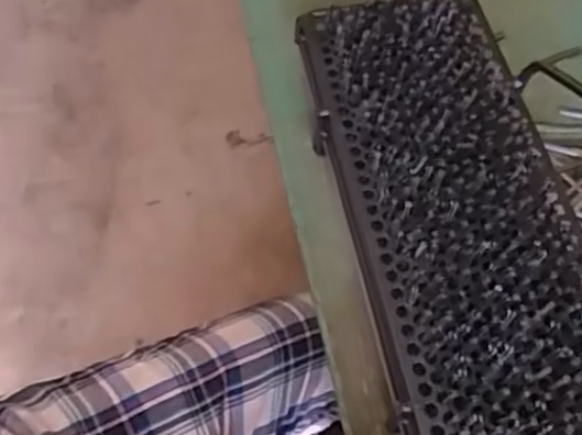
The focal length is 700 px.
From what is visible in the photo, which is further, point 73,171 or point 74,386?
point 73,171

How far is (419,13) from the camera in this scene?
1.694 ft

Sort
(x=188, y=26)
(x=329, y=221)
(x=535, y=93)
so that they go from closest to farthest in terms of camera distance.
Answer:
(x=329, y=221) → (x=535, y=93) → (x=188, y=26)

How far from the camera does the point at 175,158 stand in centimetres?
127.4

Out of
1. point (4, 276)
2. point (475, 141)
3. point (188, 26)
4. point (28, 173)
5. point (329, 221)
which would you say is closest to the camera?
point (475, 141)

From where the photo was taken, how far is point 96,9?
1489mm

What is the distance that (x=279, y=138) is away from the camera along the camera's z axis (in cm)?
55.4

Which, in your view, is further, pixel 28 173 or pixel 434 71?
pixel 28 173

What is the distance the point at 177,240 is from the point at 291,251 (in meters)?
0.193

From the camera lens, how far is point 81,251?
1.167 meters

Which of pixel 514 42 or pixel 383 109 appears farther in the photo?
pixel 514 42

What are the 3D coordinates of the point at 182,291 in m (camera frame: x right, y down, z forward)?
(-0.176, 0.119, 1.158)

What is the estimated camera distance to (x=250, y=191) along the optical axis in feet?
4.052

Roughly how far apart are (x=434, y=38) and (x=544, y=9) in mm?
196

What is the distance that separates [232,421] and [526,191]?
10.91 inches

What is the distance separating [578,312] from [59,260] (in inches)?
36.51

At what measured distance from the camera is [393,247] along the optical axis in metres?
0.439

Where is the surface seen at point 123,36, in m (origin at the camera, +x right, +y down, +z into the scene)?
(-0.346, -0.376, 1.442)

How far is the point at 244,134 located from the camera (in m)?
1.297

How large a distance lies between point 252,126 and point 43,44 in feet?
1.728

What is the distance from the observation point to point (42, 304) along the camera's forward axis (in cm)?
114.6

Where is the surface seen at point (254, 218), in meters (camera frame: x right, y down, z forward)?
(-0.061, 0.000, 1.192)

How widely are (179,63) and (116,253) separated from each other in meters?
0.423
